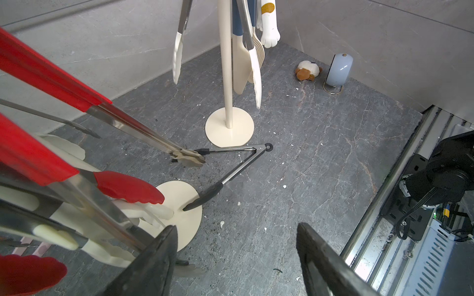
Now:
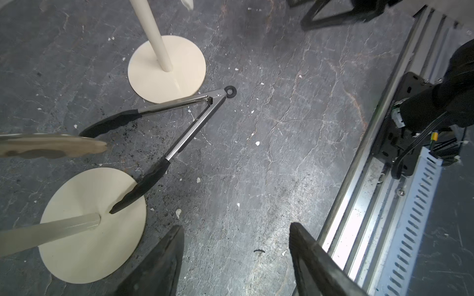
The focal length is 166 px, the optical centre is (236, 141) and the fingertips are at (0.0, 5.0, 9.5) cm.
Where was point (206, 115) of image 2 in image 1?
[250, 160]
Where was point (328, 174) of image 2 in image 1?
[341, 223]
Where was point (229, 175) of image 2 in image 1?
[261, 205]
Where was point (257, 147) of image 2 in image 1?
[284, 189]
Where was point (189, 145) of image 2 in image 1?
[236, 178]
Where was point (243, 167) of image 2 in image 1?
[272, 201]
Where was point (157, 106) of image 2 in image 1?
[220, 148]
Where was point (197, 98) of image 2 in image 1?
[246, 148]
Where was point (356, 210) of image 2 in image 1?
[365, 259]
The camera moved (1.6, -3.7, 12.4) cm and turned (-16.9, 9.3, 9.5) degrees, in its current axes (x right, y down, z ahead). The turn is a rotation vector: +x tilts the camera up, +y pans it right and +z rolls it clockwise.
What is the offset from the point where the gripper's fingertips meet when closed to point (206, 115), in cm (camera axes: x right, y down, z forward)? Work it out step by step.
Same point in image 1: (250, 160)
Lens distortion: small
With the camera's turn undone = (250, 160) rotated by (16.9, -9.3, -9.5) degrees = (222, 110)
Parallax in x = 222 - 206 = 16 px
Pixels from centre = 222 - 236 = -14 px
Depth = (focal length * move right - pixels from centre * move ahead) / parallax = (166 * 1.6 - (-14) * 12.4) / 16 = (265.6 - (-173.6)) / 16 = 439.2 / 16 = 27.4 cm
Right of the camera: about -5.1 cm
Down from the camera: about -4.1 cm
Offset = (right, down, depth) - fingertips = (-5.1, -4.1, 27.4) - (0.0, 5.0, 9.5) = (-5.1, -9.1, 17.9) cm
Between the fingers? no
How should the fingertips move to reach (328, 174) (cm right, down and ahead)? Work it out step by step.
Same point in image 1: (341, 223)
Lens distortion: small, but non-square pixels can throw off triangulation
Estimated depth: about 27.5 cm
Right of the camera: about 15.3 cm
Down from the camera: about 5.2 cm
Offset = (right, down, depth) - fingertips = (15.3, 5.2, 27.5) - (0.0, 5.0, 9.5) = (15.3, 0.2, 18.0) cm
Between the fingers? no
